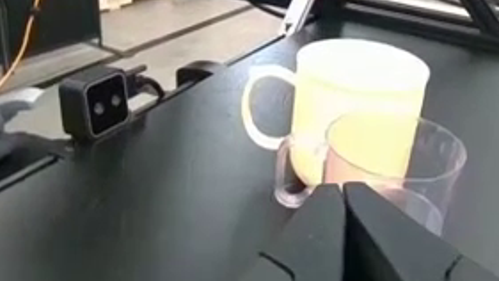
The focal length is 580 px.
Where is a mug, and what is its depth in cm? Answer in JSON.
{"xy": [357, 75], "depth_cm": 36.3}
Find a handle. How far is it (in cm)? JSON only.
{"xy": [258, 139], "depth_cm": 40.1}
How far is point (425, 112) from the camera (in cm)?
53.0
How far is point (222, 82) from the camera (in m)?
0.56
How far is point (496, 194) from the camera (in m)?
0.42
